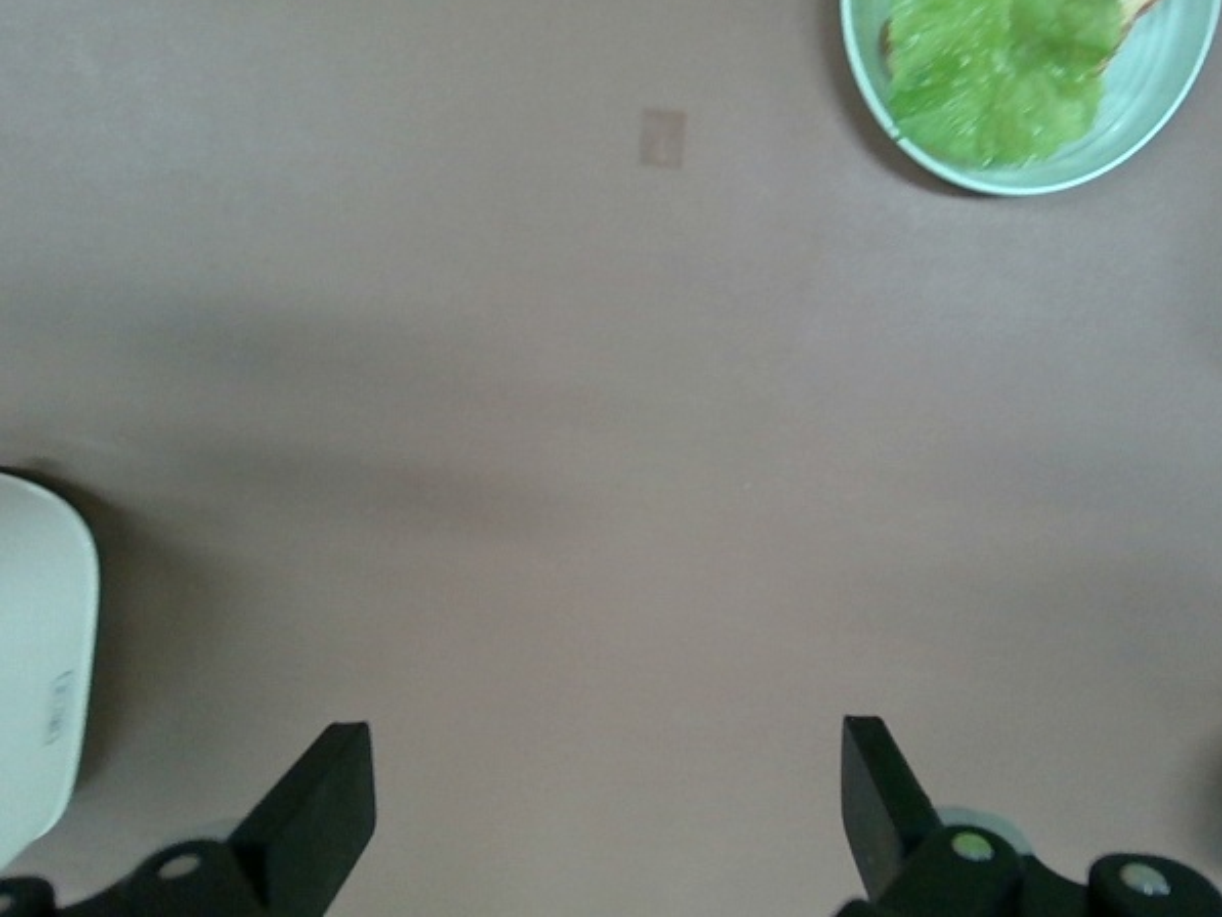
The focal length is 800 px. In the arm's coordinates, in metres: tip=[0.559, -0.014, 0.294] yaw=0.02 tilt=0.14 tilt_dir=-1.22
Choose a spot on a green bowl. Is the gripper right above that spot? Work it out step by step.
Green bowl: pixel (1153, 72)
Going straight down, the gripper lands at: (619, 428)
Offset right in the picture ~ 0.288 m
Offset up in the picture ~ 0.187 m
Picture right, in the arm's axes = (cos(yaw), sin(yaw)) = (cos(0.02), sin(0.02)) = (1.000, 0.020)
Picture up, in the arm's axes = (-sin(yaw), cos(yaw)) = (-0.020, 1.000)
Move = offset right * picture right + offset up * picture up = 0.288 * (1.000, 0.020) + 0.187 * (-0.020, 1.000) = (0.284, 0.193) m
Target = tip + move = (0.559, -0.014) + (0.284, 0.193) = (0.843, 0.179) m
Distance to move = sqrt(0.284**2 + 0.193**2) = 0.343 m
Lined up (within 0.02 m)? 0.343 >= 0.02, so no
